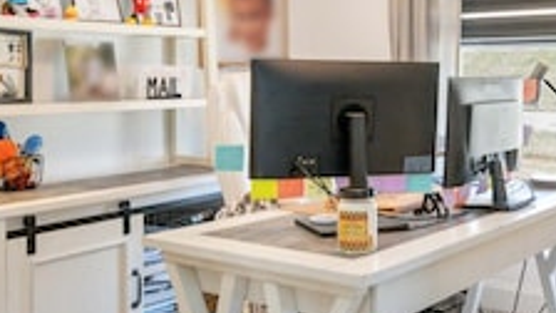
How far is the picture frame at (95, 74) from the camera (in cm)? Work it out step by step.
Edges: (92, 43), (92, 101)
Real span ≈ 24.8 cm
Span in pixels = 101 − 43 = 58 px
Focal length ≈ 750 px
Distance from the camera = focal length × real span ÷ span in pixels = 750 × 24.8 ÷ 58 = 320.7 cm
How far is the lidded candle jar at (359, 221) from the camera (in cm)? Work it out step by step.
Edges: (357, 189), (357, 254)
Real span ≈ 16.3 cm
Span in pixels = 254 − 189 = 65 px
Distance from the camera = focal length × real span ÷ span in pixels = 750 × 16.3 ÷ 65 = 188.1 cm
